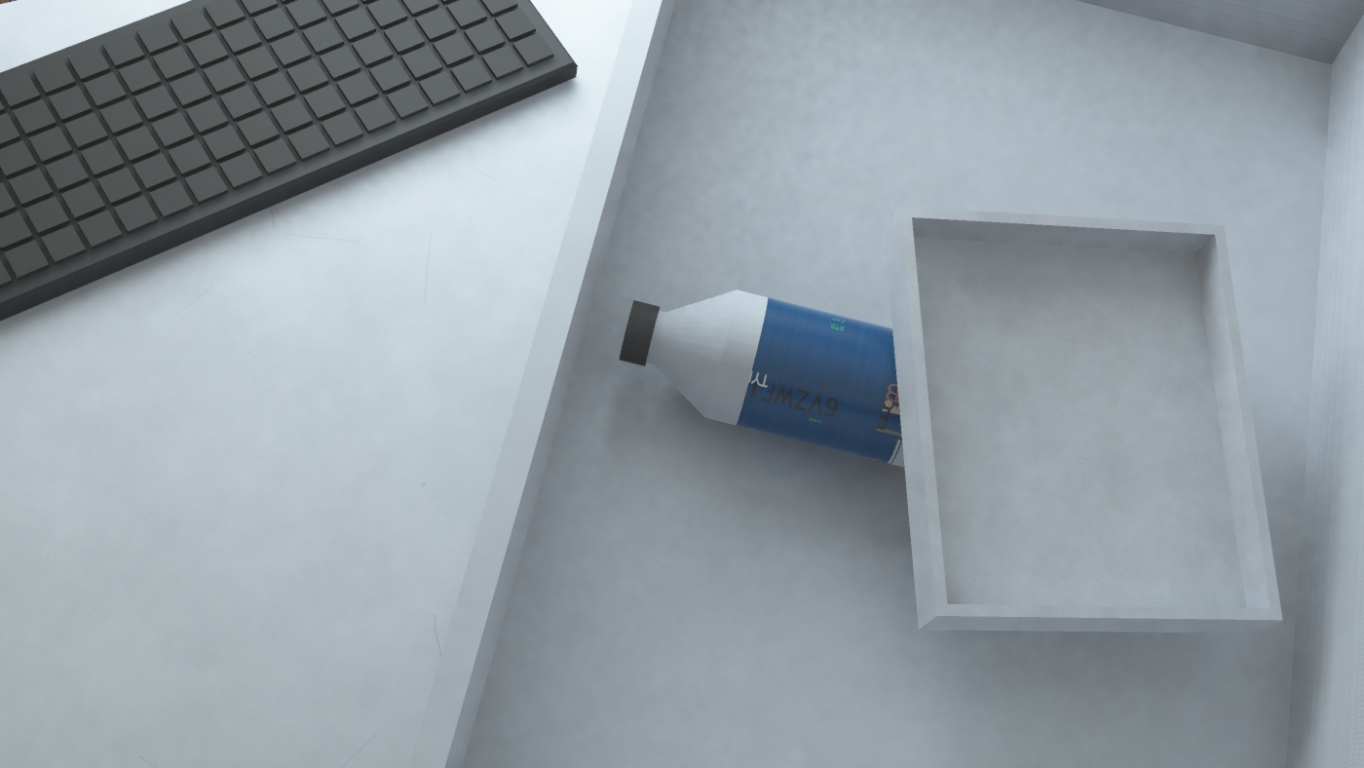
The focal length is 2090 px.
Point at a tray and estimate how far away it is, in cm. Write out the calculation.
Position in the image: (1076, 426)
Endpoints: (1065, 217), (1100, 630)
Size in the image = sqrt((1100 - 1065)^2 + (630 - 217)^2) = 414 px
Physical size ≈ 20.1 cm
Depth = focal length * physical size / size in the image = 2090 * 20.1 / 414 = 101.5 cm
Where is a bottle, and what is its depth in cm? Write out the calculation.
Position in the image: (777, 369)
Endpoints: (625, 329), (898, 397)
Size in the image = sqrt((898 - 625)^2 + (397 - 329)^2) = 281 px
Physical size ≈ 13.4 cm
Depth = focal length * physical size / size in the image = 2090 * 13.4 / 281 = 99.7 cm
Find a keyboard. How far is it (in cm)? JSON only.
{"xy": [235, 119], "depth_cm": 107.0}
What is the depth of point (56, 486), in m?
0.976
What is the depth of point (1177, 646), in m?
1.006
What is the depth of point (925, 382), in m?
0.956
